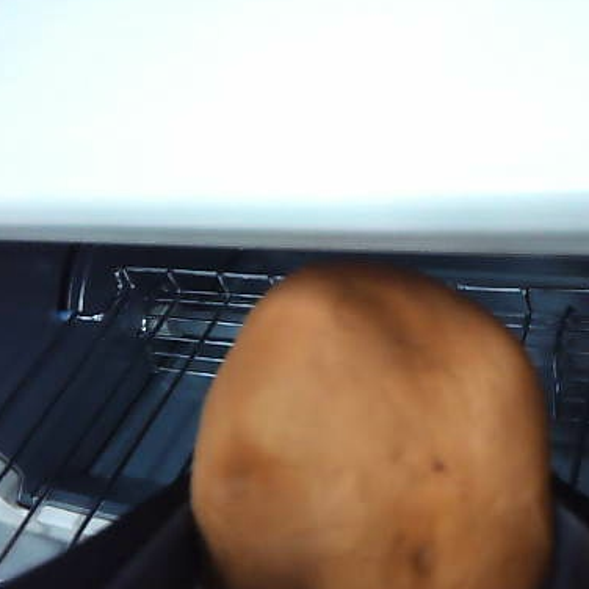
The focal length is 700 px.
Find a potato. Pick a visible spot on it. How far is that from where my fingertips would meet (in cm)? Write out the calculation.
Where the fingertips would meet: at (380, 486), depth ≈ 13.4 cm
Potato: at (370, 489), depth ≈ 9.5 cm
Forward = object depth - fingertip depth = 9.5 - 13.4 = -3.9 cm
Right of the fingertips ≈ -0.1 cm
Down from the fingertips ≈ -0.7 cm
Distance = sqrt(forward^2 + right^2 + down^2) = sqrt((-3.9)^2 + (-0.1)^2 + (-0.7)^2) = 4.0 cm
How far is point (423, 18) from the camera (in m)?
0.08
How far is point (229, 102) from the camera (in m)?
0.09
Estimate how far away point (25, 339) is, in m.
0.27
